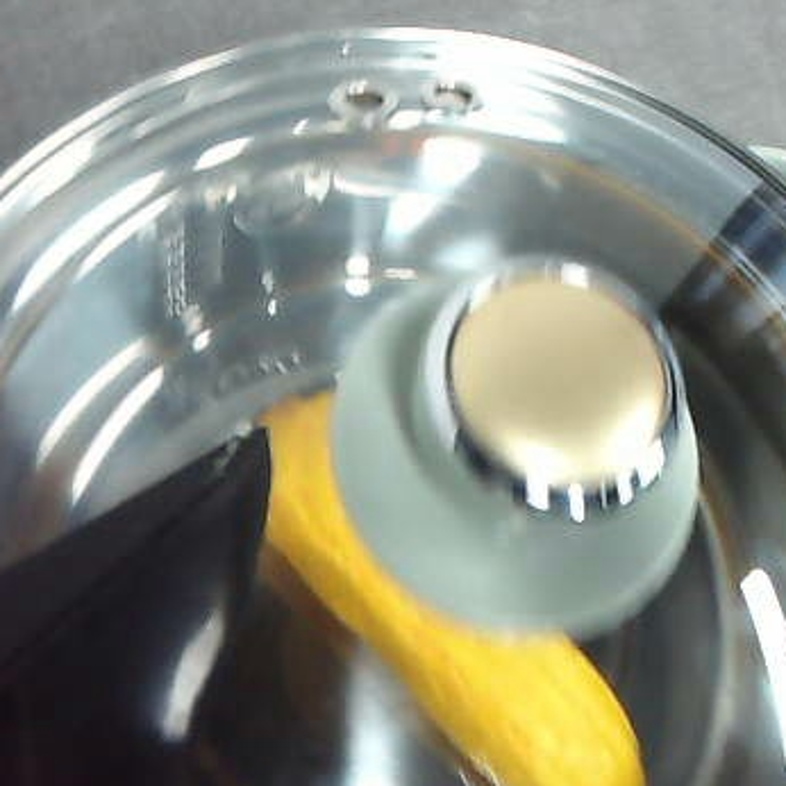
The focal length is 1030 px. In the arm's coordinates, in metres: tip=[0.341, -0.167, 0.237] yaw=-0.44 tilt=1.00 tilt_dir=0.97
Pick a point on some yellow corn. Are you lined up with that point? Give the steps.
Yellow corn: at (462, 659)
Where the gripper would land, going straight down: (465, 597)
Offset right in the image ≈ 0.012 m
Offset up in the image ≈ 0.010 m (measured parallel to the ground, though from here the point appears below the landing spot)
Image right, in the arm's axes = (cos(yaw), sin(yaw)) = (cos(-0.44), sin(-0.44)) = (0.905, -0.426)
Image up, in the arm's axes = (-sin(yaw), cos(yaw)) = (0.426, 0.905)
Move = offset right * image right + offset up * image up = 0.012 * (0.905, -0.426) + 0.010 * (0.426, 0.905) = (0.015, 0.004) m
Goal = tip + move = (0.341, -0.167) + (0.015, 0.004) = (0.356, -0.163) m
Distance to move = sqrt(0.015^2 + 0.004^2) = 0.016 m
Lined up (within 0.02 m)? 0.016 < 0.02, so yes
